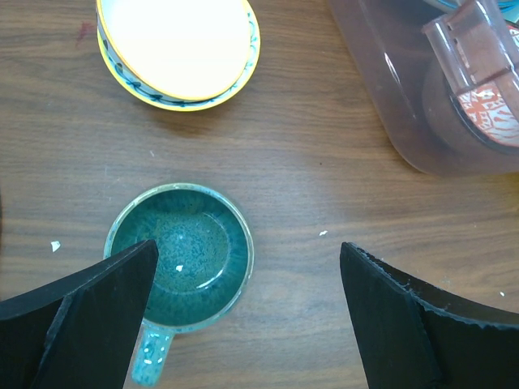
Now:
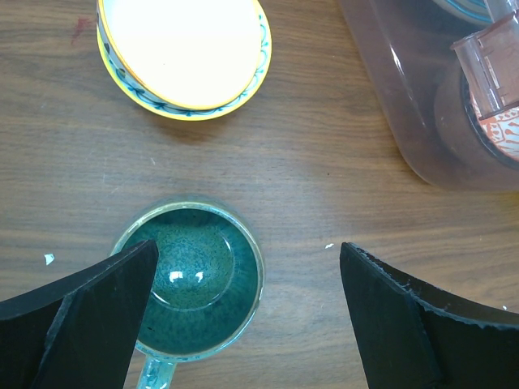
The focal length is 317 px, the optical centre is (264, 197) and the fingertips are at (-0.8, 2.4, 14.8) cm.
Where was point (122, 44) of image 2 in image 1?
[119, 41]
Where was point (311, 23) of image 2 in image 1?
[301, 22]
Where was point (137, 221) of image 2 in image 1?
[133, 201]
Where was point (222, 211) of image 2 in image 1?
[216, 194]
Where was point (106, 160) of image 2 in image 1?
[108, 153]
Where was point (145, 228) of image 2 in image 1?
[144, 214]
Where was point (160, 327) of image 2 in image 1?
[159, 307]
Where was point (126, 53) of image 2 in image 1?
[123, 48]
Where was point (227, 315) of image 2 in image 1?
[223, 297]
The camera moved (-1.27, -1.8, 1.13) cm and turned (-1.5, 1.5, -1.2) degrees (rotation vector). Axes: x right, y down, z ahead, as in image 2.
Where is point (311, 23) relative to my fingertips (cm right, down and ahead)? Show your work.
In image 1: (301, 22)
Lens distortion: small
With the camera's turn undone = (301, 22) rotated by (1.5, -1.5, 1.2) degrees = (297, 12)
Parallax in x = 297 - 311 = -14 px
Pixels from centre = 297 - 264 = 33 px
Depth = (focal length · move right - pixels from centre · move ahead) / parallax = (317 · (-1.27) - 33 · 1.13) / (-14) = (-402.59 - 37.29) / (-14) = -439.88 / (-14) = 31.4 cm
Right of the camera ≈ 4.7 cm
Down from the camera ≈ -17.4 cm
From the fingertips = (right, down, depth) - fingertips = (4.7, -17.4, 31.4) - (-0.8, 2.4, 14.8) = (5.5, -19.8, 16.6) cm
Between the fingers? no
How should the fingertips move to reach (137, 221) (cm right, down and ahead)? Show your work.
In image 1: (133, 201)
Lens distortion: small
With the camera's turn undone = (133, 201) rotated by (1.5, -1.5, 1.2) degrees = (123, 190)
Parallax in y = 190 - 221 = -31 px
Pixels from centre = 190 - 197 = -7 px
Depth = (focal length · move down - pixels from centre · move ahead) / parallax = (317 · (-1.8) - (-7) · 1.13) / (-31) = (-570.6 - (-7.91)) / (-31) = -562.69 / (-31) = 18.2 cm
Right of the camera = (x - centre x) · depth / focal length = (137 - 264) · 18.2 / 317 = -7.3 cm
Down from the camera = (y - centre y) · depth / focal length = (221 - 197) · 18.2 / 317 = 1.4 cm
From the fingertips = (right, down, depth) - fingertips = (-7.3, 1.4, 18.2) - (-0.8, 2.4, 14.8) = (-6.5, -1.0, 3.4) cm
Between the fingers? no
